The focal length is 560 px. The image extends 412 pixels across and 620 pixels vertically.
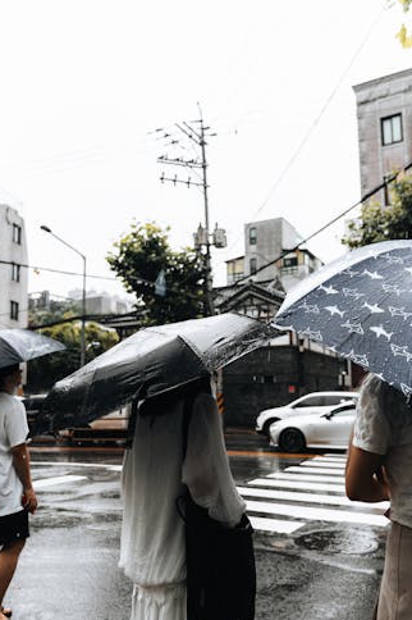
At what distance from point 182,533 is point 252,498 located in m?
6.84

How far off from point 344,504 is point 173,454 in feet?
21.9

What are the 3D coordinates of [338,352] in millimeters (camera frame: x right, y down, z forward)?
(377, 123, 1564)

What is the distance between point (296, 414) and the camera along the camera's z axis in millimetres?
15070

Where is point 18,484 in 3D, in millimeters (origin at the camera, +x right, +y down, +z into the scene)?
(-1256, 1178, 3745)

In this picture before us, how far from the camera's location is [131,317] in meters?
31.3

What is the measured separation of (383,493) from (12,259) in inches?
1644

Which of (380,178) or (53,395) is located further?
(380,178)

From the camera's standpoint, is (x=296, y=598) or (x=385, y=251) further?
(x=296, y=598)

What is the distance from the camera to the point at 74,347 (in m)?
44.7

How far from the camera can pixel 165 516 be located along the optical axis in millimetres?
1996

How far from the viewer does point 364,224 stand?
16730 millimetres

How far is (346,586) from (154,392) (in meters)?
3.86

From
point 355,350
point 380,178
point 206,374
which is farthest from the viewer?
point 380,178

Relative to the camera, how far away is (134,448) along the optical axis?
2112 millimetres

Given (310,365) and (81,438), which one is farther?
(310,365)

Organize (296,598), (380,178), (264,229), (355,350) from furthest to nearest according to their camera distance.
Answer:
(264,229), (380,178), (296,598), (355,350)

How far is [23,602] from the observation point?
4435mm

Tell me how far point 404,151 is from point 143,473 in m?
23.7

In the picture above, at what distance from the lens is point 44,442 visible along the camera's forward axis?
2009cm

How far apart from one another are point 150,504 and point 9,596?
3.37 metres

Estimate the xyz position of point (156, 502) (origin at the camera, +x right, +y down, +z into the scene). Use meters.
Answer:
(-0.18, 0.71, 2.02)

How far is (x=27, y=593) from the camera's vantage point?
463 cm
